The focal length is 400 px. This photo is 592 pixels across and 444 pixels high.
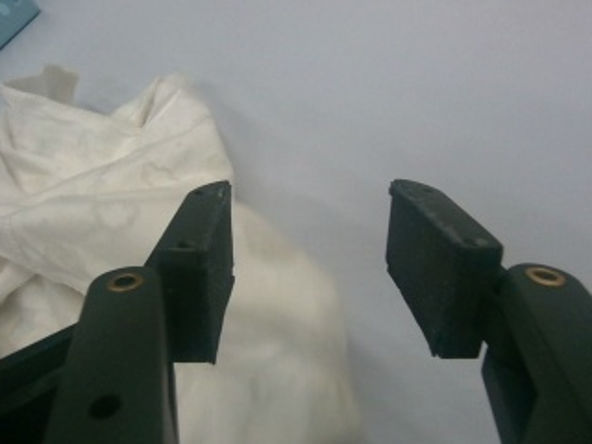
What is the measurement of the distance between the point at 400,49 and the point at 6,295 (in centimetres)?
26.6

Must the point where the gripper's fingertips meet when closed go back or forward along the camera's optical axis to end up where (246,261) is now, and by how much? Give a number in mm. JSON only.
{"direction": "forward", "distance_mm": 82}

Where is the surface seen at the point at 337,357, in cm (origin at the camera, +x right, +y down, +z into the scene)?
(1.8, 5.8, 17.2)

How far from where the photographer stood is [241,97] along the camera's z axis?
0.260m

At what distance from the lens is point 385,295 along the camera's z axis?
0.585ft

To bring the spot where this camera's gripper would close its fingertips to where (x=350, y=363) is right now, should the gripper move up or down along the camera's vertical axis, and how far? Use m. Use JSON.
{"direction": "down", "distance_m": 0.053}

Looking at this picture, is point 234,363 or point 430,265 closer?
point 430,265

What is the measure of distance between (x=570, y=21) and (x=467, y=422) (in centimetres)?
21.6

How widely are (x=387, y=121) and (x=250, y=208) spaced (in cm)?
8.8

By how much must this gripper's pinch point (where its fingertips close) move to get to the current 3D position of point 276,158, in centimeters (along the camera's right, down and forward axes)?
(-1.6, -4.3, 11.6)

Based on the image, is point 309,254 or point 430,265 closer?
point 430,265

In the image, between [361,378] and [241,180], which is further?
[241,180]

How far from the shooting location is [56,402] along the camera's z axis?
48 mm

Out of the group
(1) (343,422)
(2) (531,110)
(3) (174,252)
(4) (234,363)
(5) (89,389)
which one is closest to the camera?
(5) (89,389)

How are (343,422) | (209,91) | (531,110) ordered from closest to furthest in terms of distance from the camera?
1. (343,422)
2. (531,110)
3. (209,91)

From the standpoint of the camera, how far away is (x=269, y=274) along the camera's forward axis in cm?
19.4

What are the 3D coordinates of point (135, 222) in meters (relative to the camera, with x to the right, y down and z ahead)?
(-0.075, 0.000, 0.186)

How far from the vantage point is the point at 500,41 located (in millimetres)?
228

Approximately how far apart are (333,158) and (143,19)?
0.237 metres

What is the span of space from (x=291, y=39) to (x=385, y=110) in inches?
3.77

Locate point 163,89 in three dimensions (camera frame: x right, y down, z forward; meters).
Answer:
(-0.079, -0.079, 0.237)

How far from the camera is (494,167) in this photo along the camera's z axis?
0.193 meters

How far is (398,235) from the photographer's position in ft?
0.338

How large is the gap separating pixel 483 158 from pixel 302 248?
0.098m

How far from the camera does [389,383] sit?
0.532 feet

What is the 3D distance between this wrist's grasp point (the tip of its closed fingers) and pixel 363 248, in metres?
0.082

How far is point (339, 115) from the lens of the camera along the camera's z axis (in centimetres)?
23.1
